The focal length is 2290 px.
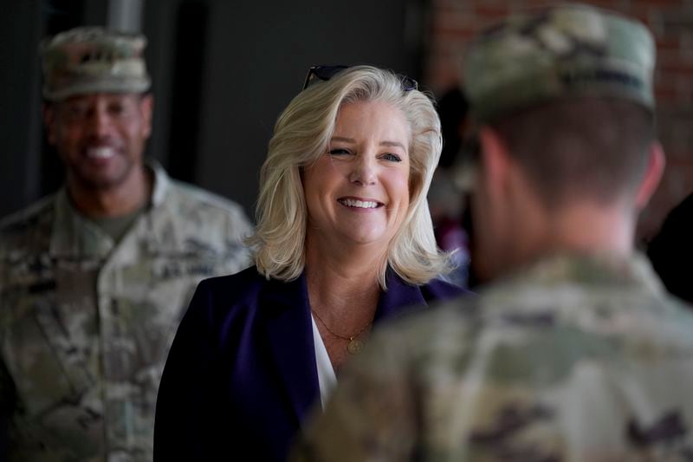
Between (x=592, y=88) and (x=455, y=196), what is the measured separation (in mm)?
6189

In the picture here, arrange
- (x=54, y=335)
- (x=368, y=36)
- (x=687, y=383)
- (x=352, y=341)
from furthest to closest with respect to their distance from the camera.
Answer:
1. (x=368, y=36)
2. (x=54, y=335)
3. (x=352, y=341)
4. (x=687, y=383)

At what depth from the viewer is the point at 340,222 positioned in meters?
4.84

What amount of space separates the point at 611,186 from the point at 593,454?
1.10ft

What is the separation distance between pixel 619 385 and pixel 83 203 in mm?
4551

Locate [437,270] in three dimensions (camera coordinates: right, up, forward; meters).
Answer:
(0.20, -0.09, 5.00)

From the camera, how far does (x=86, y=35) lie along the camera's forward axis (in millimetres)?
7066

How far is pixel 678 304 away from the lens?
8.82ft

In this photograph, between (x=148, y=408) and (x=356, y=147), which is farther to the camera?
(x=148, y=408)

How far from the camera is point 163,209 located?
7.01 m

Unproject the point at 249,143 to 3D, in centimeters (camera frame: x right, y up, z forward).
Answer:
(-40, 36, 937)

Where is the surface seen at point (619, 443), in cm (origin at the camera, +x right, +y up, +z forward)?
(29, -23, 244)

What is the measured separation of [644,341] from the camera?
252cm

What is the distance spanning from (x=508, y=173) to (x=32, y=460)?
3.74 metres

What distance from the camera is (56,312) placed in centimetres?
645

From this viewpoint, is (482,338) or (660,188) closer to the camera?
(482,338)

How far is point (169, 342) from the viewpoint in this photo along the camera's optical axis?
259 inches

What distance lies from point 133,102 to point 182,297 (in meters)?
0.70

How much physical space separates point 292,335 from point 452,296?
1.59ft

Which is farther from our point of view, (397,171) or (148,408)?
(148,408)

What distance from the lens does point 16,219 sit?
6848 mm

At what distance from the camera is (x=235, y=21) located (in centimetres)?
932

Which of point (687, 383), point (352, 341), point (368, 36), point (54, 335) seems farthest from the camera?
point (368, 36)
